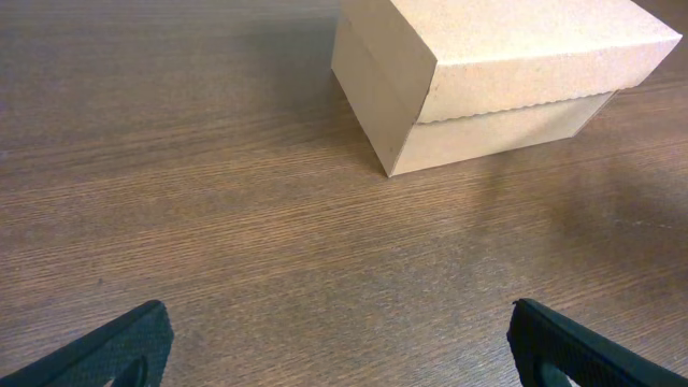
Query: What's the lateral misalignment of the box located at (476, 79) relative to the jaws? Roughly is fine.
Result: That's 7 cm right.
